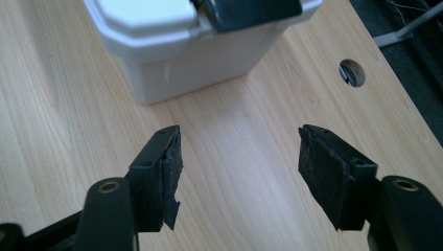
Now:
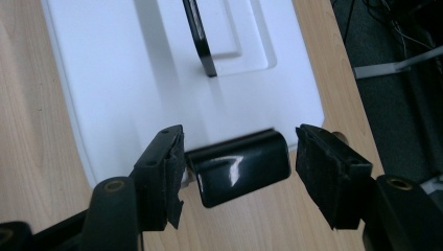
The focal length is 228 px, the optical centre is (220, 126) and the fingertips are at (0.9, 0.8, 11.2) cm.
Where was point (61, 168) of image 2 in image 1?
[76, 108]
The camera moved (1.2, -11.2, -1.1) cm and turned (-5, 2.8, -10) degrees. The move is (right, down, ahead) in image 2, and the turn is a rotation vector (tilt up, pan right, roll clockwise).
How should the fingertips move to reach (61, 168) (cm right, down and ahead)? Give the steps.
Match in image 1: (76, 108)
Lens distortion: small
Corrected for the turn = (76, 108) rotated by (5, -2.8, 10) degrees = (65, 60)
Shift in y = 60 - 168 = -108 px
Pixels from centre = 60 - 126 = -66 px
Depth = (focal length * move down - pixels from centre * move ahead) / shift = (228 * (-11.2) - (-66) * (-1.1)) / (-108) = (-2553.6 - 72.6) / (-108) = -2626.2 / (-108) = 24.3 cm
Right of the camera: about -17.2 cm
Down from the camera: about 4.6 cm
From the fingertips = (right, down, depth) - fingertips = (-17.2, 4.6, 24.3) - (0.9, 0.8, 11.2) = (-18.1, 3.8, 13.1) cm
Would the fingertips close on that exact spot? no
